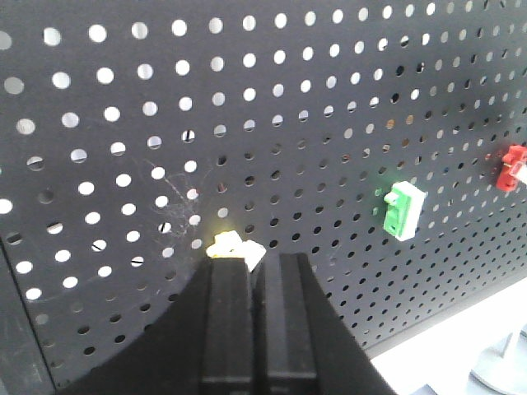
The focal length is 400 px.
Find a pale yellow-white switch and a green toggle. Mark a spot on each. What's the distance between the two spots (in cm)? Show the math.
Pale yellow-white switch: pixel (235, 245), depth ≈ 21.8 cm
Green toggle: pixel (403, 210), depth ≈ 25.7 cm
Difference in the image plane ≈ 10.7 cm
Depth difference = 25.7 - 21.8 = 3.9 cm
Total distance = √(difference in the image plane² + depth difference²) = √(10.7² + 3.9²) = 11.4 cm
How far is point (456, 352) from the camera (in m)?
0.396
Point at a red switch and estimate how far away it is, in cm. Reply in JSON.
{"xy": [512, 167], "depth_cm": 30.8}
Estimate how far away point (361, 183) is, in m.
0.256
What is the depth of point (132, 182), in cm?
18.9
